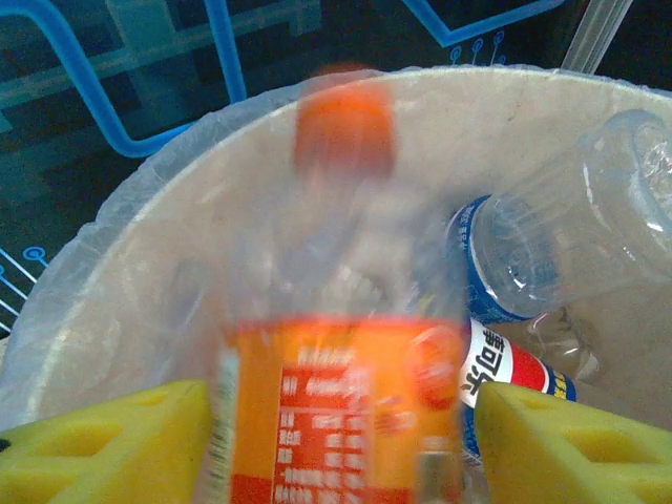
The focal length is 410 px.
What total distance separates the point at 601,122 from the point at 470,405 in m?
0.124

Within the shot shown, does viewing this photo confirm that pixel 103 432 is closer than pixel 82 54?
Yes

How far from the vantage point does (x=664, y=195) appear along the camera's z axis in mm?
153

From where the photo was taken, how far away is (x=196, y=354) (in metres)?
0.154

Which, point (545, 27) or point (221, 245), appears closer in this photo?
point (221, 245)

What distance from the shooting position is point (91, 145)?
349 millimetres

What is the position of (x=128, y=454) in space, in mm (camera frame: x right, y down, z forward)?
(-31, 31, 61)

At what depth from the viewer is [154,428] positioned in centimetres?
6.9

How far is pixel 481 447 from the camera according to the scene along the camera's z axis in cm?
9.0

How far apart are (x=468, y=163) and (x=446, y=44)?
375 mm

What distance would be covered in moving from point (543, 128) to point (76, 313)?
0.183 meters

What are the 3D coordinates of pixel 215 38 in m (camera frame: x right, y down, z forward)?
(-0.102, -0.181, 0.344)

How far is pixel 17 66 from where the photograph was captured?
286 mm

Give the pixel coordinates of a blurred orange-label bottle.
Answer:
(341,357)

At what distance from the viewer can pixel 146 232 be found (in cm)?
12.9

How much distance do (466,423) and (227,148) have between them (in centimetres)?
13.6

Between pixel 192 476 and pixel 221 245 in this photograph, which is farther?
pixel 221 245

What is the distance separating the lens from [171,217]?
0.135 m
